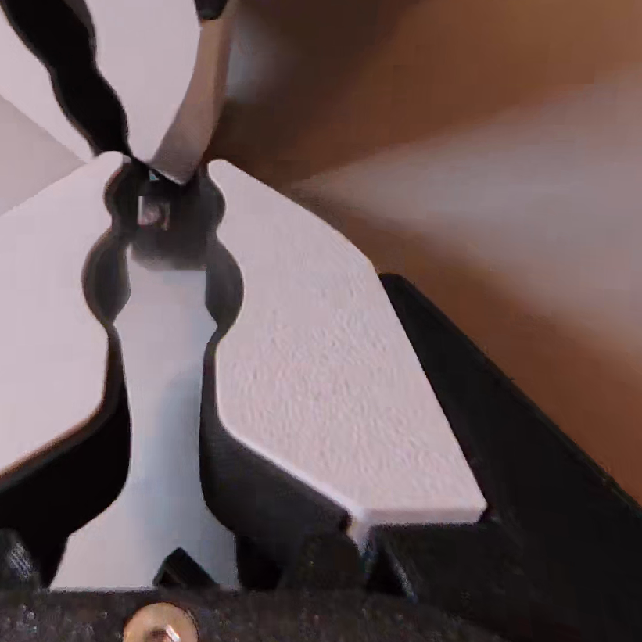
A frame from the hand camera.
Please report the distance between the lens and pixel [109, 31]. Around 103 mm.
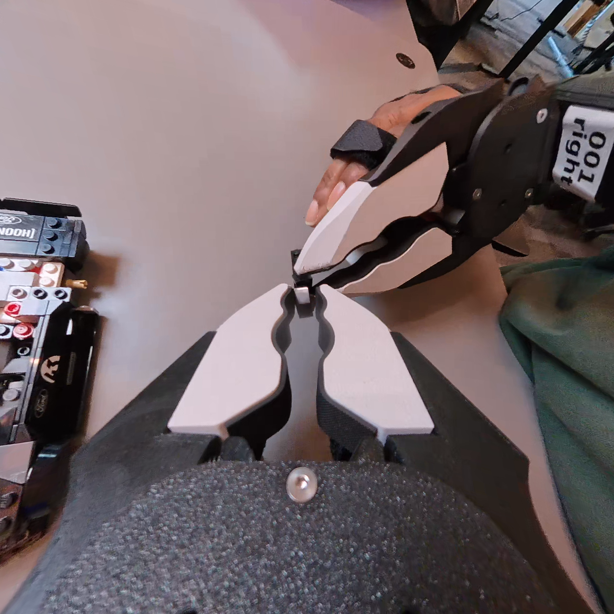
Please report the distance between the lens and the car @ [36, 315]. Around 126 mm.
